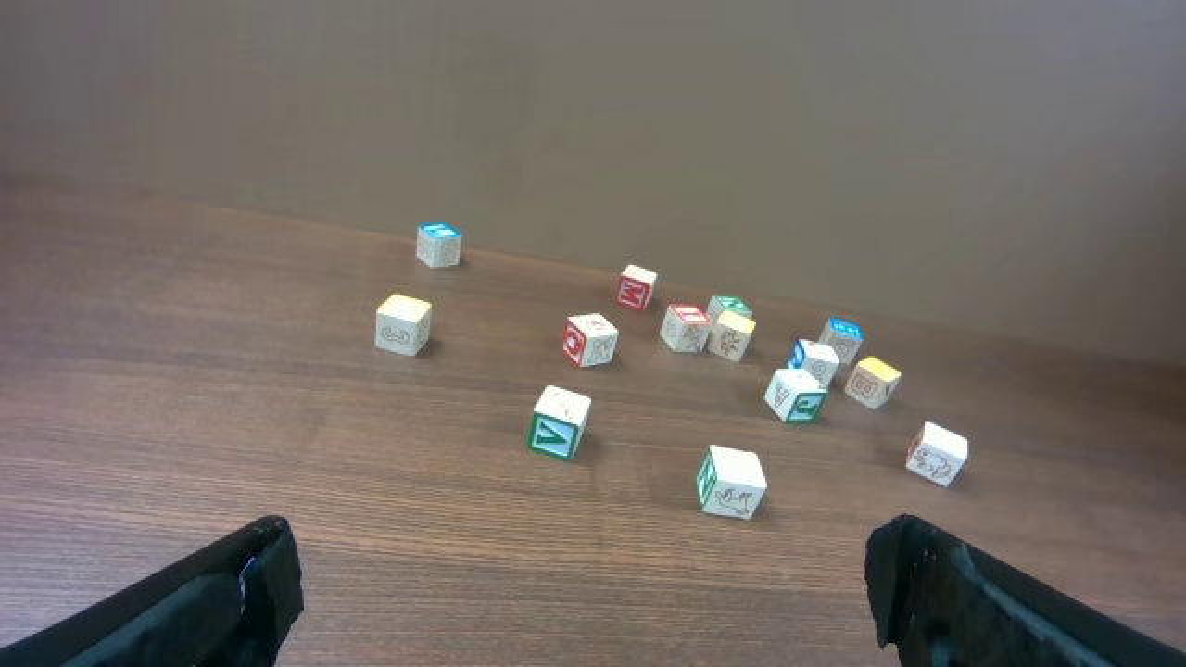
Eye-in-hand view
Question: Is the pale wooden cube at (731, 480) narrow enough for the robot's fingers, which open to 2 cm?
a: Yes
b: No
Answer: b

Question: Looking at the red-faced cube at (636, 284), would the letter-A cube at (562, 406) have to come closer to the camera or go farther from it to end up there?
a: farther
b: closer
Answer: a

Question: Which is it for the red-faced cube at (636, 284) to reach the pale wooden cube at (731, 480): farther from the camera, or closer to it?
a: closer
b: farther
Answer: a

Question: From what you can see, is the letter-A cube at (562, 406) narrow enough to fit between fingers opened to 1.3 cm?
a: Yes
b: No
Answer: b

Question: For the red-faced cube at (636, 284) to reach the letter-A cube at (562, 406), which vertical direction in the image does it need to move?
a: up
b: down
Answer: b

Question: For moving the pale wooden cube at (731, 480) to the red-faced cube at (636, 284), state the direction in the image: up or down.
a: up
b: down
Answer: a

